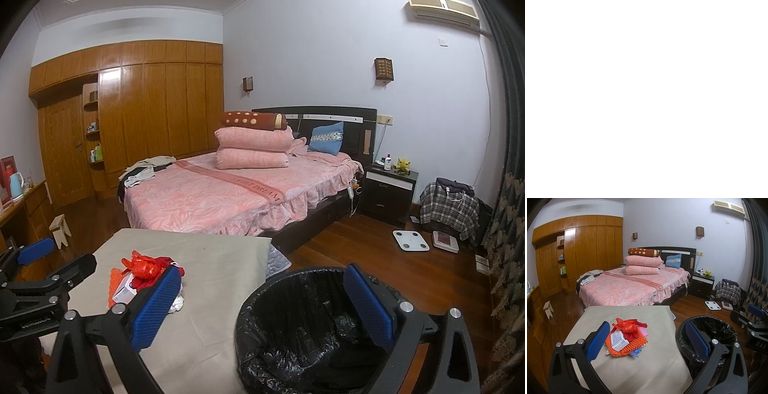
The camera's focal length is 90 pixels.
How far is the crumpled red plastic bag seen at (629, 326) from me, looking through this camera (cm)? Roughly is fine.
31 centimetres

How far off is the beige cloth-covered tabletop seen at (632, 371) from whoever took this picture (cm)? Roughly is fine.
24 centimetres

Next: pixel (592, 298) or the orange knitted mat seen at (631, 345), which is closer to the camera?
the orange knitted mat seen at (631, 345)

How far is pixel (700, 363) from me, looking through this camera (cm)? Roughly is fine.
22 centimetres

